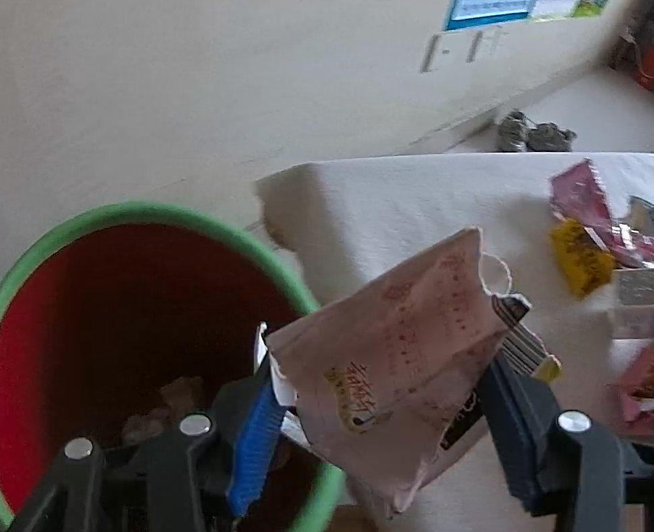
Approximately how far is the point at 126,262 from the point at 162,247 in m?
0.03

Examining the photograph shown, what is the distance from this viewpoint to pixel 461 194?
345 millimetres

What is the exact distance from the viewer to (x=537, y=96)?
4.295ft

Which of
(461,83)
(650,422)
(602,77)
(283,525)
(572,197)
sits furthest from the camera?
(602,77)

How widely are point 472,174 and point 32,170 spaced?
18.06 inches

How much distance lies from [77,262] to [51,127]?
203mm

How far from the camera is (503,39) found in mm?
857

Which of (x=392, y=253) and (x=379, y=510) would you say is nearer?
(x=379, y=510)

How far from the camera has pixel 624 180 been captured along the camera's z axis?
0.40 metres

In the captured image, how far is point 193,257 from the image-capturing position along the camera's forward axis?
0.895ft

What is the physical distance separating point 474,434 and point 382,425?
31mm

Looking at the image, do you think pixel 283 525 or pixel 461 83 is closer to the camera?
pixel 283 525

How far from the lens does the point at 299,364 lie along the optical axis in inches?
3.94

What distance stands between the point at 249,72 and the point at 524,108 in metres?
1.18

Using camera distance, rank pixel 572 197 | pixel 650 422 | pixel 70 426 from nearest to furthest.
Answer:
1. pixel 650 422
2. pixel 70 426
3. pixel 572 197

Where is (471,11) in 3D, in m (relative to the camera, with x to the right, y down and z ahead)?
(0.278, -0.514, 0.693)

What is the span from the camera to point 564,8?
3.113ft

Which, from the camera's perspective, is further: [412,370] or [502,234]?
[502,234]

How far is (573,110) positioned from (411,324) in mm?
1719

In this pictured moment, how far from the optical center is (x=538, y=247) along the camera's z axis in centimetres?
32.1

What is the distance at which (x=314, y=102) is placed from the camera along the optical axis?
61.7 centimetres

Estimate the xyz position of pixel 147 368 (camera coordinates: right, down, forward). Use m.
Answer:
(-0.172, 0.097, 0.361)

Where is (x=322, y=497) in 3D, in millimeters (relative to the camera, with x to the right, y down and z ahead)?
(-6, 110, 178)
